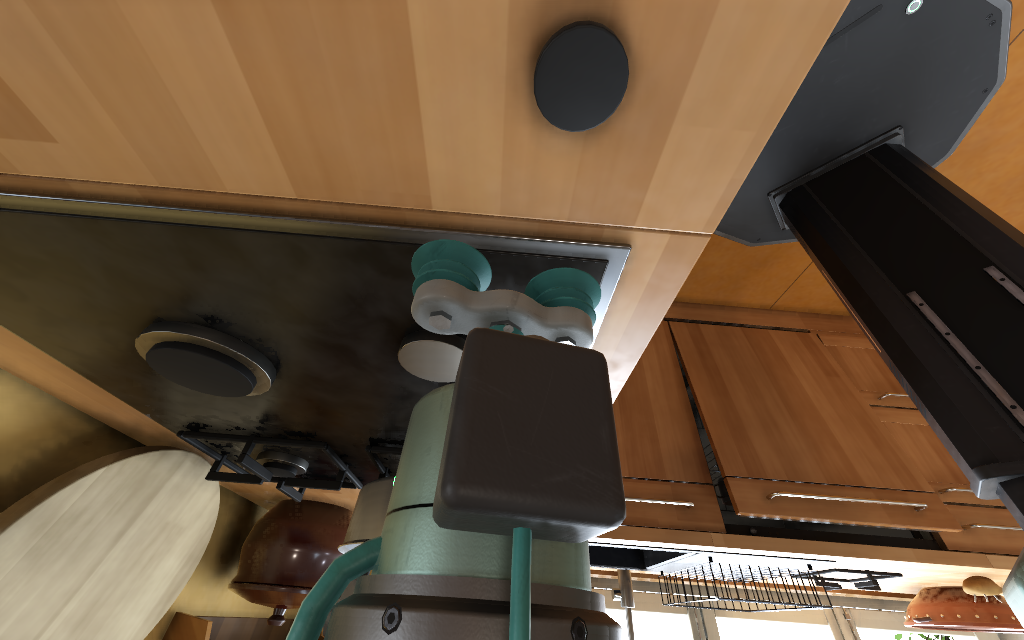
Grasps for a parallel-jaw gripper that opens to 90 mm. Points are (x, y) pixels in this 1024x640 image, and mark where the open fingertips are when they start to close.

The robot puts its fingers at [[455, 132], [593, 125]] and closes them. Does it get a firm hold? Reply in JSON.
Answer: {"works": false, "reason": "finger_hits_object"}

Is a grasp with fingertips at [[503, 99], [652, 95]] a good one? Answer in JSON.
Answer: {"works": true}

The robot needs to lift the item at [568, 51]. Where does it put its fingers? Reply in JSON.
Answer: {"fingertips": [[511, 101], [654, 50]]}

